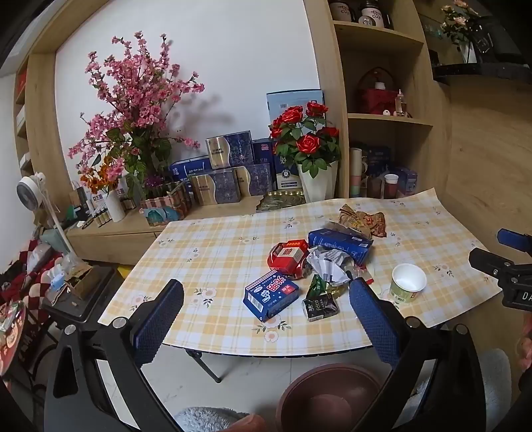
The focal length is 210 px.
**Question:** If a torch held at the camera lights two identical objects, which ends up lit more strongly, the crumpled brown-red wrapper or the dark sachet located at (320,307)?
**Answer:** the dark sachet

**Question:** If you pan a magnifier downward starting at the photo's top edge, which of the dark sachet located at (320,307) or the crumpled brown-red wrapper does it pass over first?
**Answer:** the crumpled brown-red wrapper

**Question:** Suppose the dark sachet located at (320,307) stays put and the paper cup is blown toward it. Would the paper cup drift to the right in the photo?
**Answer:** no

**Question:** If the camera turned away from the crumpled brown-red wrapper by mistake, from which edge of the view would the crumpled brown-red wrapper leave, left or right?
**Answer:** right

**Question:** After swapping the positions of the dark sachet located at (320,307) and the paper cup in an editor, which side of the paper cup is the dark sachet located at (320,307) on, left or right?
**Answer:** right

